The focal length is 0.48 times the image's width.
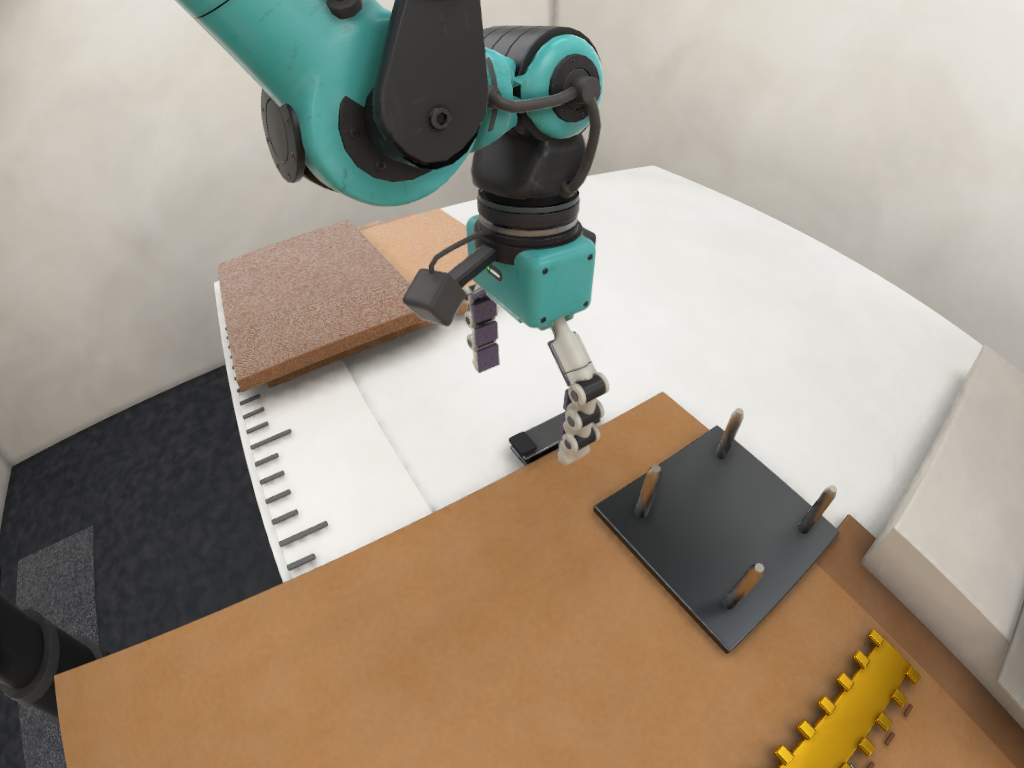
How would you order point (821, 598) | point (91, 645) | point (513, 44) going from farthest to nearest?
point (91, 645) → point (821, 598) → point (513, 44)

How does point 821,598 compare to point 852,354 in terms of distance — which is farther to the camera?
point 852,354

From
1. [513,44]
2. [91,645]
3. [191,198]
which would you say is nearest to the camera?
[513,44]

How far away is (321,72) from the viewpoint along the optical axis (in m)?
0.140

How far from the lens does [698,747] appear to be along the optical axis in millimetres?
256

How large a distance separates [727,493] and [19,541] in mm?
2144

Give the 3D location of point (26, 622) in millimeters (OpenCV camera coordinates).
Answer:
(-544, 267, 305)

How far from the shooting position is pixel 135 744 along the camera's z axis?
0.227 m

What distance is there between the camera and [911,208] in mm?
892

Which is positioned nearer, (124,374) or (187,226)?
(187,226)

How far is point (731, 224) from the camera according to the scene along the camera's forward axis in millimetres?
908

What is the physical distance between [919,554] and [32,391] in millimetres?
2423

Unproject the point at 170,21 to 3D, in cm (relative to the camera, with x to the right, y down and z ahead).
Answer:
(-105.4, -111.9, 95.1)

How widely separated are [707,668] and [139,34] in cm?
192.0

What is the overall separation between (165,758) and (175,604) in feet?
3.529

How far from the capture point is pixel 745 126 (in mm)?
1223

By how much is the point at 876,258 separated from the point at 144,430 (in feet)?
8.144

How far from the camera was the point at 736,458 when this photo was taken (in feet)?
1.443

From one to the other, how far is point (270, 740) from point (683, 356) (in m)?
0.585

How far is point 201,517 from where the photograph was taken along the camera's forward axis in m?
1.238

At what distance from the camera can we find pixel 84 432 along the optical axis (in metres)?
1.475

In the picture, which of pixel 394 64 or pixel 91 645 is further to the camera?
pixel 91 645

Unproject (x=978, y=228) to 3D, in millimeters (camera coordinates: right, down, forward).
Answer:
(1111, -370, 746)
